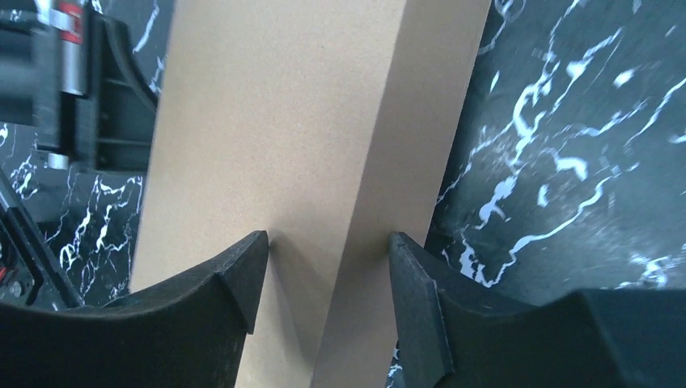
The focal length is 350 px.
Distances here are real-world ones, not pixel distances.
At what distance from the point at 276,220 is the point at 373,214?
47mm

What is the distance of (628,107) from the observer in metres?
0.17

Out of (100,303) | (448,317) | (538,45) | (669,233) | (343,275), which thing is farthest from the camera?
(100,303)

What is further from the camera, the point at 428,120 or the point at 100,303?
the point at 100,303

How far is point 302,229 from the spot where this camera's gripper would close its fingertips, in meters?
0.01

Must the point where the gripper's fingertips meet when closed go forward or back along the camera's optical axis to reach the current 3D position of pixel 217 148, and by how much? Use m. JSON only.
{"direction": "forward", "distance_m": 0.047}

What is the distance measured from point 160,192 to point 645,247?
278mm

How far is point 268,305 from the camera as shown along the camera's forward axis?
0.528ft

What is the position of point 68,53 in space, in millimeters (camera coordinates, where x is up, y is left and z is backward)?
(82, 157, -198)

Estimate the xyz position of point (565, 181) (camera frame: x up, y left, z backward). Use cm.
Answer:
(0.9, -11.7, -18.5)

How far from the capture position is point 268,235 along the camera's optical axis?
0.16m

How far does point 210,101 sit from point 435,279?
0.17m

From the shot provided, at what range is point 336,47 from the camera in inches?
5.73

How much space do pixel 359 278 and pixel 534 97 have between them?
0.456 ft

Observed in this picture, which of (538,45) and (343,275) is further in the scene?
(538,45)

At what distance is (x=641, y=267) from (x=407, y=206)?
0.12 meters

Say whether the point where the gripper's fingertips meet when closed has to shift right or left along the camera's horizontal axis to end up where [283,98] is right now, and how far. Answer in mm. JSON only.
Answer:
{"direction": "left", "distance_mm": 20}

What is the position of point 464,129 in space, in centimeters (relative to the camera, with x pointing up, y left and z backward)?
(4.0, -7.2, -20.7)

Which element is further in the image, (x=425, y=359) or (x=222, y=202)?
(x=222, y=202)

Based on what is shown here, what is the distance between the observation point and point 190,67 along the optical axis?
214mm

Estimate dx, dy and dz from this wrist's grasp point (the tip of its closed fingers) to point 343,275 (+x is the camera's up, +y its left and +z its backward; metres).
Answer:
(-0.013, -0.008, 0.010)

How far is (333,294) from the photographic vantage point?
0.454 feet

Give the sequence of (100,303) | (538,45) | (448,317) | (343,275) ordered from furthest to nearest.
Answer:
(100,303) → (538,45) → (343,275) → (448,317)

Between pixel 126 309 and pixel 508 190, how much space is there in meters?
0.19

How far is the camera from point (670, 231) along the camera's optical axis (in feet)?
0.54

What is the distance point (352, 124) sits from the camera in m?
0.14

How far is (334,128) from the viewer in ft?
0.47
